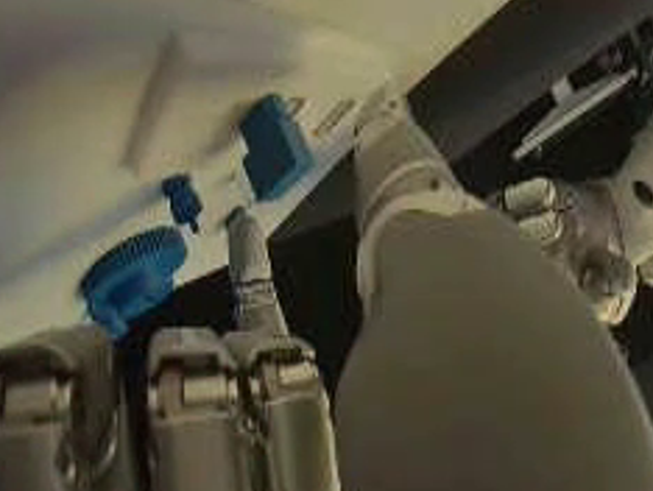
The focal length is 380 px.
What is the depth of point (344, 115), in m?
0.178
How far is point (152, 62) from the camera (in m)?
0.084
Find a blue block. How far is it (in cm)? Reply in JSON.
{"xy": [274, 140], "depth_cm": 12.2}
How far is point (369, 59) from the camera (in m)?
0.148
